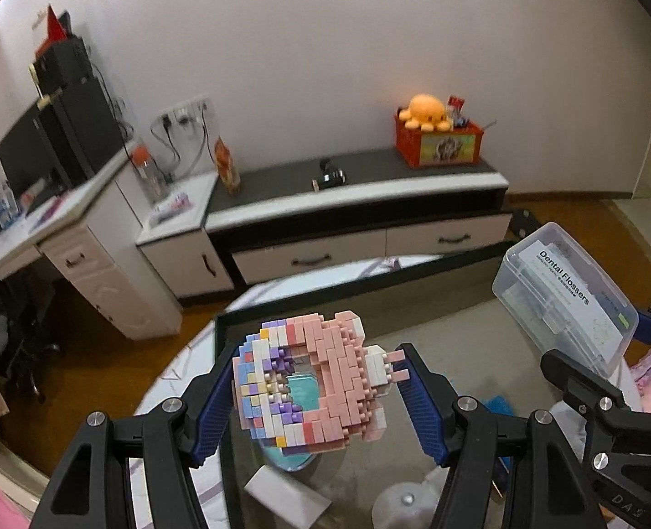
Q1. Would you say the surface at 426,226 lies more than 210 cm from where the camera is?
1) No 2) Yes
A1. 1

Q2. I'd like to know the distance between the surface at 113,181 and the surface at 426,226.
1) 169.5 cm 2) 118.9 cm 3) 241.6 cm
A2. 2

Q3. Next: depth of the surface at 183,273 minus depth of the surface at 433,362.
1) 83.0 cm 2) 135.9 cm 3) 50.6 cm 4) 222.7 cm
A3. 1

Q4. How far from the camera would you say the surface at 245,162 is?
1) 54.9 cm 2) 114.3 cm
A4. 2

